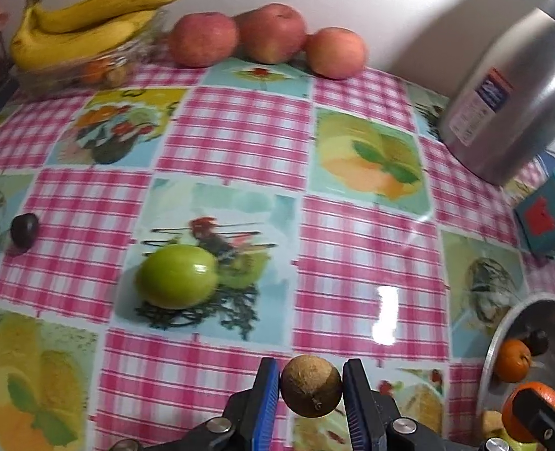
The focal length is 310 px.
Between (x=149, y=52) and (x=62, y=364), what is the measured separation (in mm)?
327

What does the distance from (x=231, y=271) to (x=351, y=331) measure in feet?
0.296

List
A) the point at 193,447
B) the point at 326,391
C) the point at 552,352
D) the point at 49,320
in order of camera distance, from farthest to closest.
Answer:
1. the point at 552,352
2. the point at 49,320
3. the point at 326,391
4. the point at 193,447

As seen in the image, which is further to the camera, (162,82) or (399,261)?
(162,82)

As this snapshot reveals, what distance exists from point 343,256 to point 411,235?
2.67 inches

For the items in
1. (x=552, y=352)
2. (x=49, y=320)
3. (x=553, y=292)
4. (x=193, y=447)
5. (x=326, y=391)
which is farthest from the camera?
(x=553, y=292)

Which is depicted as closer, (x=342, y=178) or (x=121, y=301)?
(x=121, y=301)

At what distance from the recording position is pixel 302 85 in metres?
0.325

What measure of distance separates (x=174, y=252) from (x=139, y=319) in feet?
0.174

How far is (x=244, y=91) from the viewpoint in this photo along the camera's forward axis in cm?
30.3

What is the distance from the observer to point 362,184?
0.260 meters

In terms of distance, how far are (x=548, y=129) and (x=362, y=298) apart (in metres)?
0.280

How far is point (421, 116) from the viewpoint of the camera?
343 millimetres

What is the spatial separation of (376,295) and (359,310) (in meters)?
0.019

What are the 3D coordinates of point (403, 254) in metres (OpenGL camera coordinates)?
(0.100, -0.021, -0.231)

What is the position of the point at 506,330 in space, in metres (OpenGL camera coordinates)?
(0.170, -0.071, -0.175)

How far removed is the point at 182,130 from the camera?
26.3 cm

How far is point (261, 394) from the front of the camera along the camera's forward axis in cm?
8.2

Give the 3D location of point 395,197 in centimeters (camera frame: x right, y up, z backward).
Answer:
(10.2, 2.7, -25.9)

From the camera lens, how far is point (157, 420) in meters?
0.149

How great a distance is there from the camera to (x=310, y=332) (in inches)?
7.48

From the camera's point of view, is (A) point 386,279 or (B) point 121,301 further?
(A) point 386,279

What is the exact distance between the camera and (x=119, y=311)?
0.180 meters
